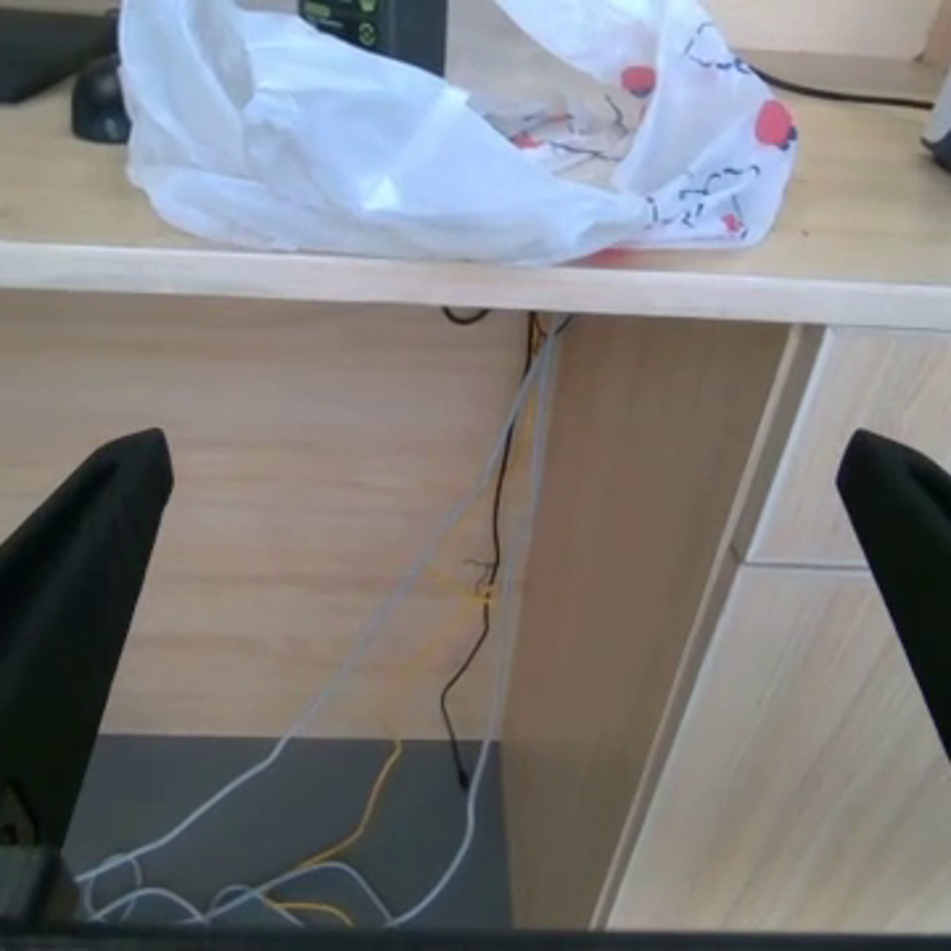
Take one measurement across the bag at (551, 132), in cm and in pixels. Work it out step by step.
Real size ≈ 28.8 cm
Edge pixels: (133, 132), (793, 132)
Size in pixels = 793 - 133 = 660 px
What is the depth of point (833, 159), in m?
0.449
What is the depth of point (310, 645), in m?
1.115
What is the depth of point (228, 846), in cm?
110.2
